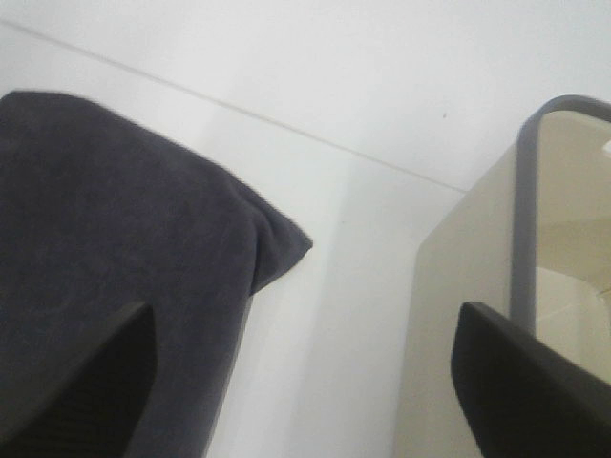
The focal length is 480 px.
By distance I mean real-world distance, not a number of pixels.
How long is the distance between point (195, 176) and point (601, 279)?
43.5 centimetres

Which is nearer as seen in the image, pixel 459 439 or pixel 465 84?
pixel 459 439

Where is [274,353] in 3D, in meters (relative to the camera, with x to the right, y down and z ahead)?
(-0.027, 0.124, 0.420)

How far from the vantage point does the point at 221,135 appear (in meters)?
0.50

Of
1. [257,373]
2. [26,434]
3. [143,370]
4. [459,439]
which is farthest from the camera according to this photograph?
[257,373]

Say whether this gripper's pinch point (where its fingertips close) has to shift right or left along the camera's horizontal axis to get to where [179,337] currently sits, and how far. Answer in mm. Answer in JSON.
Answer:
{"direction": "left", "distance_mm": 106}

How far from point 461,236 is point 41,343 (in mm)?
344

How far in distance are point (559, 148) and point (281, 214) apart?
24.6 cm

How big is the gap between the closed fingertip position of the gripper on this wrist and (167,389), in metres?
0.31

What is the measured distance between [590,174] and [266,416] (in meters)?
0.33

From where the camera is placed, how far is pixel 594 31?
2.326ft

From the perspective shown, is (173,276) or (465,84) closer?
(173,276)

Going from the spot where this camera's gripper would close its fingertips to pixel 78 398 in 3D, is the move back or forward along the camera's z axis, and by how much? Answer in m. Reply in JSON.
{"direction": "back", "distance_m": 0.039}

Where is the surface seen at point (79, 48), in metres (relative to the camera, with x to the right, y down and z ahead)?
(-0.234, -0.170, 0.500)

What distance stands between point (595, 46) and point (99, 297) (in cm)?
72.6

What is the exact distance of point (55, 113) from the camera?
0.45 meters

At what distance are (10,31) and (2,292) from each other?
0.903 ft

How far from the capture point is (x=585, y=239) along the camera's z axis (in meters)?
0.46

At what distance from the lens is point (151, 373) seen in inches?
4.57

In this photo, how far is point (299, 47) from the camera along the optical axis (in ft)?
1.85

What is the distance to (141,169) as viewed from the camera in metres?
0.45

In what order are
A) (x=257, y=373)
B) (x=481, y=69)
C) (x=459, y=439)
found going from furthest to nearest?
(x=481, y=69) > (x=257, y=373) > (x=459, y=439)

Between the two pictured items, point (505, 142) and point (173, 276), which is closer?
point (173, 276)

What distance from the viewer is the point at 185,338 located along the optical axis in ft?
1.32

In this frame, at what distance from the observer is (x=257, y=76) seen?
1.748 ft

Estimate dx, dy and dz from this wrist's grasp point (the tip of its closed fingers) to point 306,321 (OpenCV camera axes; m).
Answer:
(0.001, 0.068, 0.318)

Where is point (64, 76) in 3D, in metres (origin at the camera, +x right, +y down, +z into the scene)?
(-0.241, -0.136, 0.482)
